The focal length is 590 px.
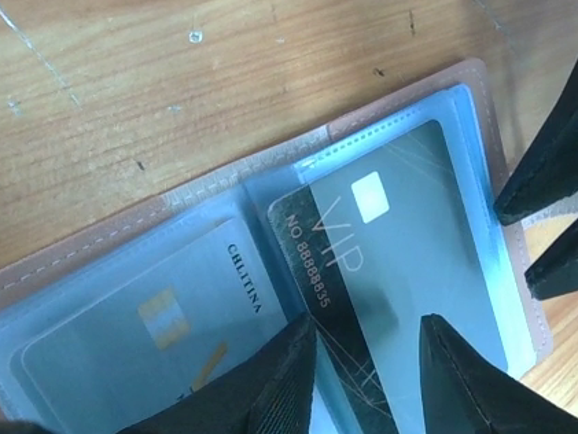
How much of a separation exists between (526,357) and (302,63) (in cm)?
12.6

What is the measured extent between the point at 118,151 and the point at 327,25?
0.061m

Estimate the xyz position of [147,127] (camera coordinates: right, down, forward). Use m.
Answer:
(-0.029, -0.019, 0.132)

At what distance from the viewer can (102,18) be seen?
125 mm

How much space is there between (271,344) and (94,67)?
65 mm

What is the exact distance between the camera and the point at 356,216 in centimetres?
15.2

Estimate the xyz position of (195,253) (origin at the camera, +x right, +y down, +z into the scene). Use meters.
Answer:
(-0.021, 0.008, 0.137)

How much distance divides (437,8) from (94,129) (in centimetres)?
10.3

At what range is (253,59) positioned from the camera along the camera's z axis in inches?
5.63

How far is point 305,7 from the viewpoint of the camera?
149 mm

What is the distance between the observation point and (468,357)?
4.13 inches

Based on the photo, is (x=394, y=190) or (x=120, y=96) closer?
(x=120, y=96)

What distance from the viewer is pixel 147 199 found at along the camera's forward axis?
0.436ft

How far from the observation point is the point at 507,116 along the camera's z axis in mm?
192

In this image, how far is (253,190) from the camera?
0.144 m

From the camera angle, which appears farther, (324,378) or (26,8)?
(324,378)

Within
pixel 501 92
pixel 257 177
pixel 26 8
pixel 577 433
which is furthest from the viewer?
pixel 501 92

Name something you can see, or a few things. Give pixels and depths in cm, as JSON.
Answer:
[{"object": "dark VIP card", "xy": [376, 258], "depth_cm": 15.6}, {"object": "pale card", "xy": [144, 342], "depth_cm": 13.1}, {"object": "bench", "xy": [48, 52], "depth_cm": 12.1}]
